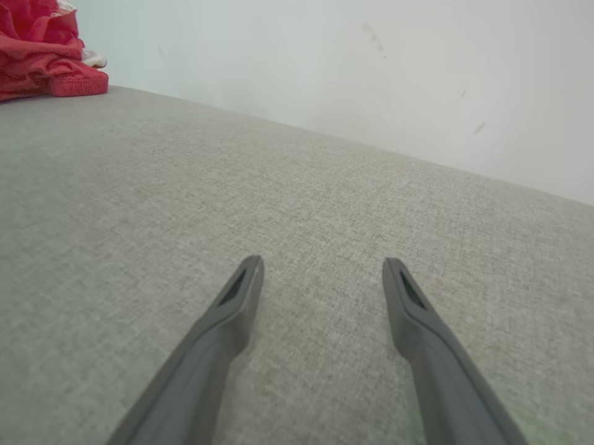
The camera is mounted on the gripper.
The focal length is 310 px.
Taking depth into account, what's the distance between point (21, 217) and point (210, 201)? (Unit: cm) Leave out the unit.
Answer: 8.2
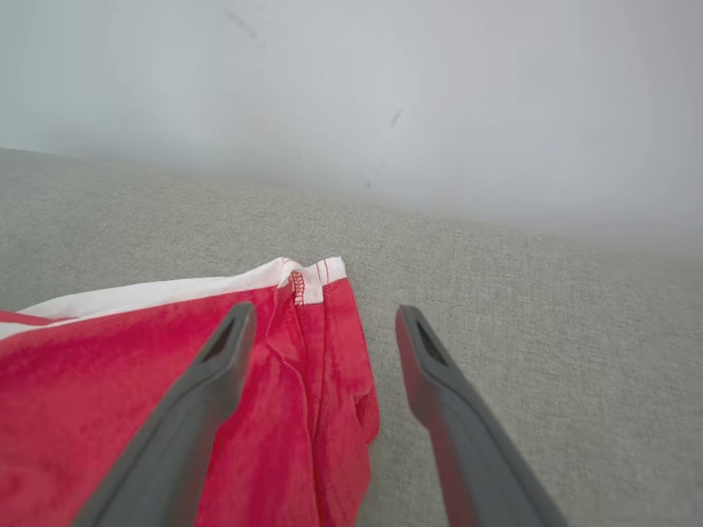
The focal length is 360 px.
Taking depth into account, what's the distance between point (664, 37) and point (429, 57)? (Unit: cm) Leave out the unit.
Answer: 17.1
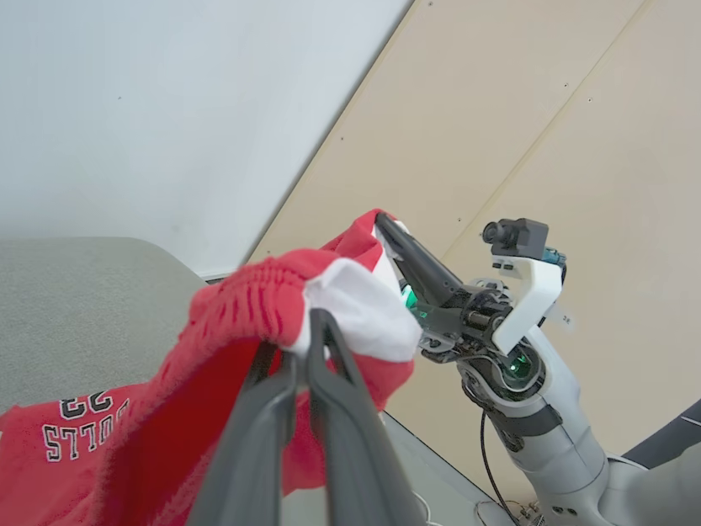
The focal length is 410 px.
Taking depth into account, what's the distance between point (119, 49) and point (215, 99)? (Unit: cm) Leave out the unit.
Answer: 28.2
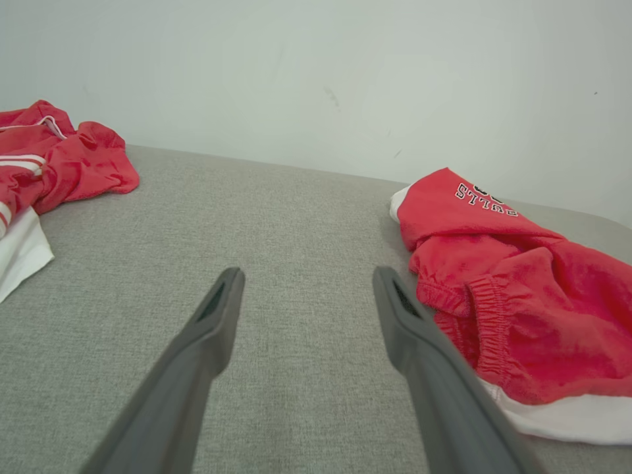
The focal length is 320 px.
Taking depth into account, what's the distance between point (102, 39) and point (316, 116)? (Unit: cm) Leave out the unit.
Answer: 38.3
